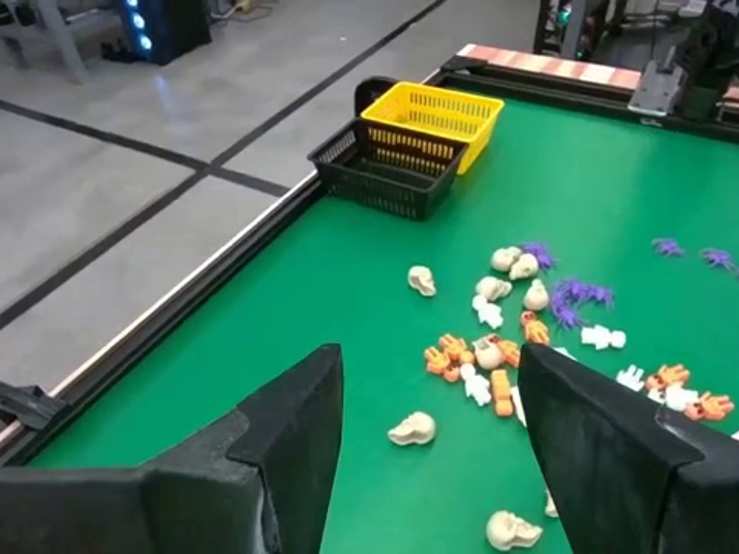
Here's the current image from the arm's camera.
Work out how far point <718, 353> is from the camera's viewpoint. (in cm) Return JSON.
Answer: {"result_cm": 39.7}
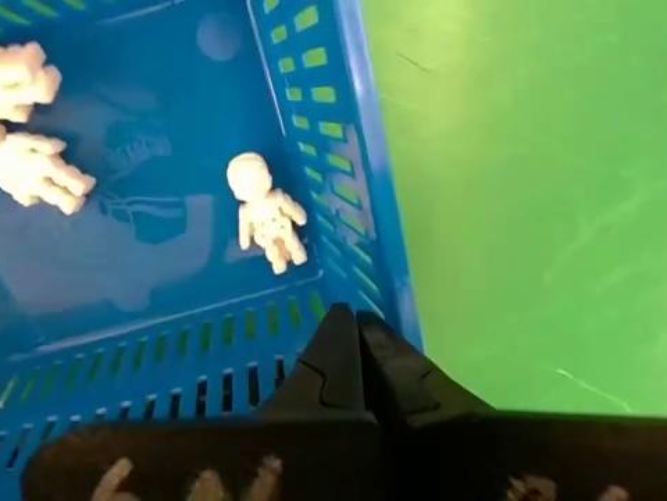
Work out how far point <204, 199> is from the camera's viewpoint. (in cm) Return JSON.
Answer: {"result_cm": 16.3}
